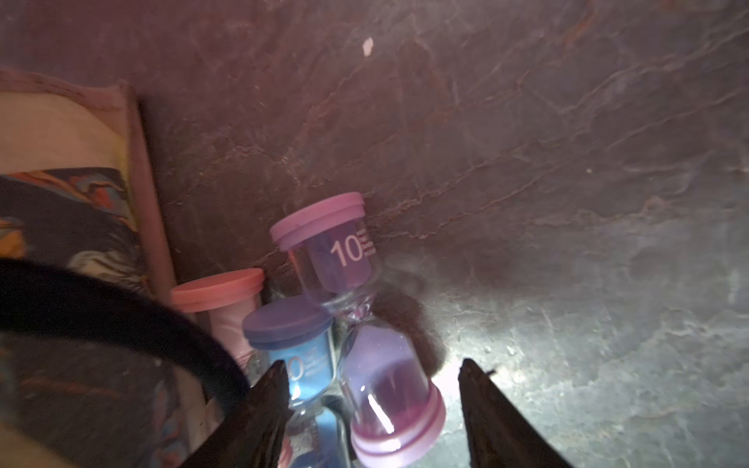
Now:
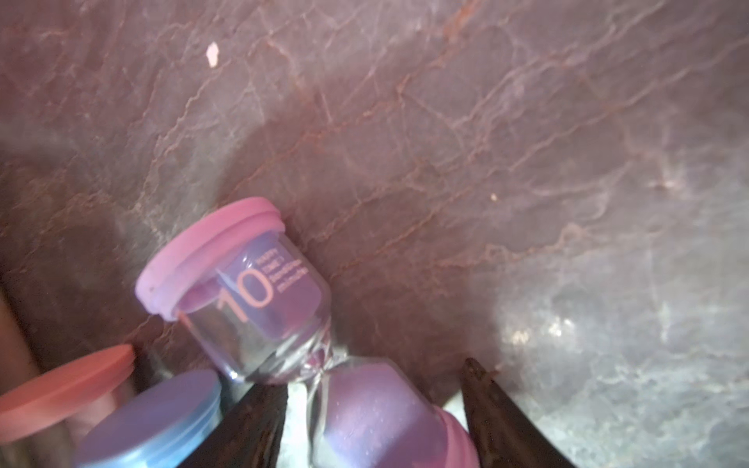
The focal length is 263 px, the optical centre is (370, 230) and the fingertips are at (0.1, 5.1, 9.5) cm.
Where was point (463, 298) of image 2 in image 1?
[551, 251]
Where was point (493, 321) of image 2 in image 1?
[576, 273]
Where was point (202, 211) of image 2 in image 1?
[337, 167]
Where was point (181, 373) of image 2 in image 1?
[295, 295]
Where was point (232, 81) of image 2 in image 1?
[380, 67]
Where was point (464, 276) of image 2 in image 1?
[555, 233]
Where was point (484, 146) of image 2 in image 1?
[585, 129]
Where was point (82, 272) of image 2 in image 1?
[228, 208]
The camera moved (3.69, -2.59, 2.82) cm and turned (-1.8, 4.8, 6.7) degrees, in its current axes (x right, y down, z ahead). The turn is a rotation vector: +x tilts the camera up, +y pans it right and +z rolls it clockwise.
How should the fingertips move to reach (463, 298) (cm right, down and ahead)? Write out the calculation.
Match in image 1: (551, 251)
Lens distortion: small
With the camera's turn undone = (551, 251) rotated by (1.8, -4.8, -6.7) degrees = (521, 223)
Disparity in y = 223 - 298 = -75 px
Pixels from centre = 223 - 230 = -7 px
Depth = (focal length * move down - pixels from centre * move ahead) / disparity = (263 * (-2.59) - (-7) * 2.82) / (-75) = (-681.17 - (-19.74)) / (-75) = -661.43 / (-75) = 8.8 cm
Right of the camera ~ 3.1 cm
Down from the camera ~ 2.1 cm
Offset = (right, down, depth) - fingertips = (3.1, 2.1, 8.8) - (0.1, 5.1, 9.5) = (3.0, -3.0, -0.7) cm
Between the fingers? no
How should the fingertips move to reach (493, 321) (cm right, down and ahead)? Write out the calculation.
Match in image 1: (576, 273)
Lens distortion: small
With the camera's turn undone = (576, 273) rotated by (1.8, -4.8, -6.7) degrees = (545, 241)
Disparity in y = 241 - 321 = -80 px
Pixels from centre = 241 - 230 = 11 px
Depth = (focal length * move down - pixels from centre * move ahead) / disparity = (263 * (-2.59) - 11 * 2.82) / (-80) = (-681.17 - 31.02) / (-80) = -712.19 / (-80) = 8.9 cm
Right of the camera ~ 4.2 cm
Down from the camera ~ 2.9 cm
Offset = (right, down, depth) - fingertips = (4.2, 2.9, 8.9) - (0.1, 5.1, 9.5) = (4.1, -2.2, -0.6) cm
Between the fingers? no
